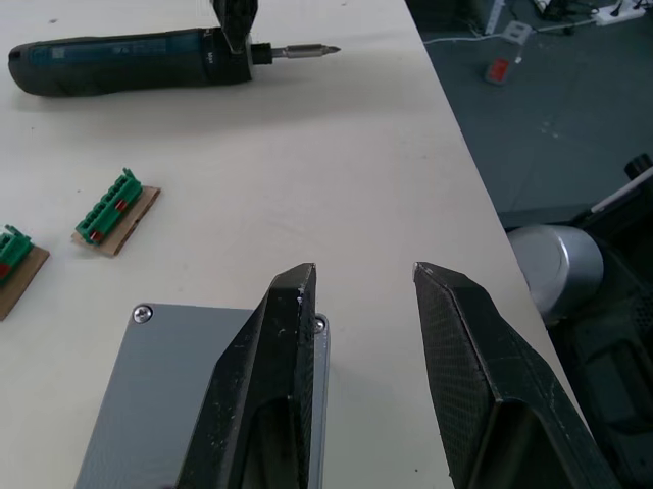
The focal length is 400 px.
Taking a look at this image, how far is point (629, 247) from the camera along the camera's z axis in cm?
32.3

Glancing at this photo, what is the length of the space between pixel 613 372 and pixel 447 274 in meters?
0.281

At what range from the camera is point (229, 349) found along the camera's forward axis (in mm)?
68

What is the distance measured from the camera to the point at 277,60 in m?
0.328

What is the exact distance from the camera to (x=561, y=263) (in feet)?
1.063

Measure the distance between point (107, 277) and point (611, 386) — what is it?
1.120ft

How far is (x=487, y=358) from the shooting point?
2.47 inches

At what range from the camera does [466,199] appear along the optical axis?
262 millimetres

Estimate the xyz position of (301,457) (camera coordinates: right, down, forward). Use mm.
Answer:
(-4, 33, 63)

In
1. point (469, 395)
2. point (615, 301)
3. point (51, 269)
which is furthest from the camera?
point (615, 301)

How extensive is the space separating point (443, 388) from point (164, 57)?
284 millimetres

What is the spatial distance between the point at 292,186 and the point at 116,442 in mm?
176

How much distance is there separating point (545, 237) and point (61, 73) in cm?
39.2

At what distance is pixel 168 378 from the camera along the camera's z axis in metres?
0.140

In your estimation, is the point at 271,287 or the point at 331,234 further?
the point at 331,234

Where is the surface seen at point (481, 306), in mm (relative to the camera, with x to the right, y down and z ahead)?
(28, 11, 73)

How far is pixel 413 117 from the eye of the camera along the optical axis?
0.993 feet

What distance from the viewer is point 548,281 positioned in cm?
32.8

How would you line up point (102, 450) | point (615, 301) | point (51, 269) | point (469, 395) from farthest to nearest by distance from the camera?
point (615, 301), point (51, 269), point (102, 450), point (469, 395)

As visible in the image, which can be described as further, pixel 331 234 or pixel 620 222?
pixel 620 222

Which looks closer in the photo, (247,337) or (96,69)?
(247,337)

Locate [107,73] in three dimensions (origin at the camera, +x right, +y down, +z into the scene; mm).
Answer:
(-154, -120, 279)
